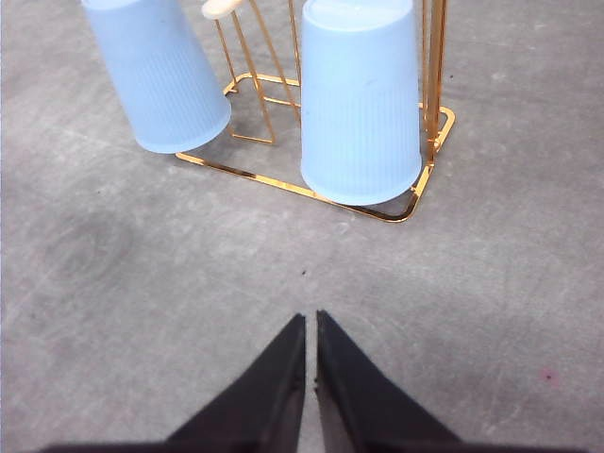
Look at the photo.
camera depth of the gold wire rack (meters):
0.307
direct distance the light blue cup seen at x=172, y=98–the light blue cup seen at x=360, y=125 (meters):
0.150
